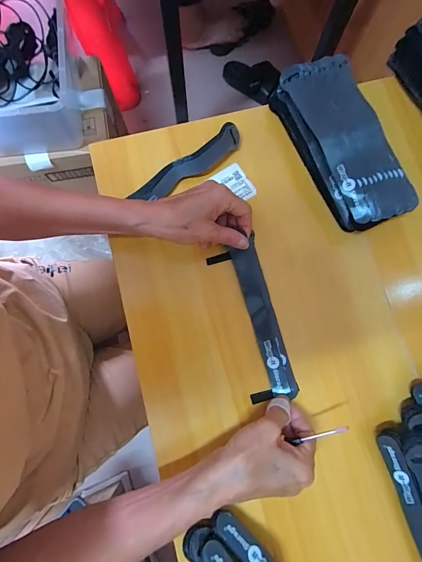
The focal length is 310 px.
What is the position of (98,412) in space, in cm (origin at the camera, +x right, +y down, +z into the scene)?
(-14.9, 17.3, 41.5)

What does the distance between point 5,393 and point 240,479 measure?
20.0 centimetres

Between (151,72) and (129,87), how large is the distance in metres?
0.101

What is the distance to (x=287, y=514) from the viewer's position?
348 millimetres

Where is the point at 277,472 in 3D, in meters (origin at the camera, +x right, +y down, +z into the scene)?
(0.055, 0.160, 0.263)

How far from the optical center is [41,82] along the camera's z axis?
2.058 feet

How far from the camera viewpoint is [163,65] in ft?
3.297

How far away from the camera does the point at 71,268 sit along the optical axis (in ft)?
1.520

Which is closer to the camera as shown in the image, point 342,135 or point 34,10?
point 342,135

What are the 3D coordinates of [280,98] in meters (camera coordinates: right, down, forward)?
(0.085, -0.224, 0.367)

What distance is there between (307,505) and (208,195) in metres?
0.355

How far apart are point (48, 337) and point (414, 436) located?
410mm

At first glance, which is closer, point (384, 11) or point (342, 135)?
point (342, 135)

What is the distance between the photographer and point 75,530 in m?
0.268

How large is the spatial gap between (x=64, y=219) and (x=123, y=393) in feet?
0.814

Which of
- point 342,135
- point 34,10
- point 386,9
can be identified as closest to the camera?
point 342,135

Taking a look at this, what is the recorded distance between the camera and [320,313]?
14.51 inches

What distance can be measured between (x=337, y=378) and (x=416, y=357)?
9.6cm

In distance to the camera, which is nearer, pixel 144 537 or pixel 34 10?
pixel 144 537

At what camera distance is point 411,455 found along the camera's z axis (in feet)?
0.988

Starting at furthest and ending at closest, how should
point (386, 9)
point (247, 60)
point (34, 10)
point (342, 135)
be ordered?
1. point (247, 60)
2. point (386, 9)
3. point (34, 10)
4. point (342, 135)

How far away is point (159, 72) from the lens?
102.3 cm

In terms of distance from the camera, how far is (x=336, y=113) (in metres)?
0.354
